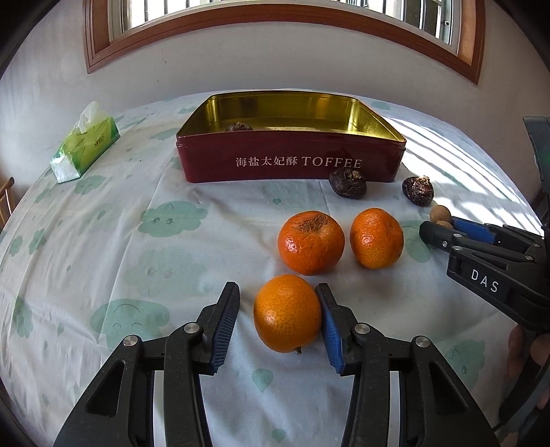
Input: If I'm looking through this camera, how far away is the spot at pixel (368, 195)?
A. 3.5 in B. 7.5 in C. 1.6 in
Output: B. 7.5 in
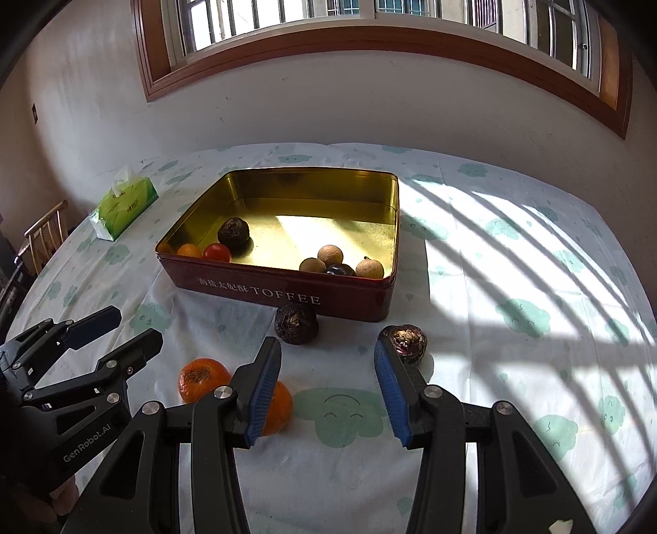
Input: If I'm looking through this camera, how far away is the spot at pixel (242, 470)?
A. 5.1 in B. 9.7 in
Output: A. 5.1 in
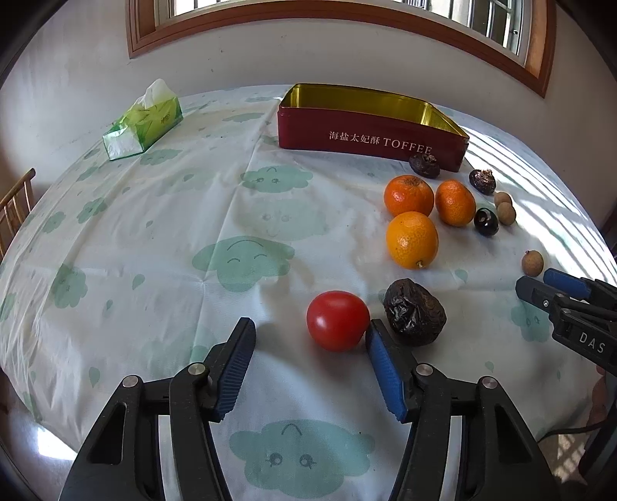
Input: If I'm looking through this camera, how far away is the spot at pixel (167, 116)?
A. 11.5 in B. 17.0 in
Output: A. 11.5 in
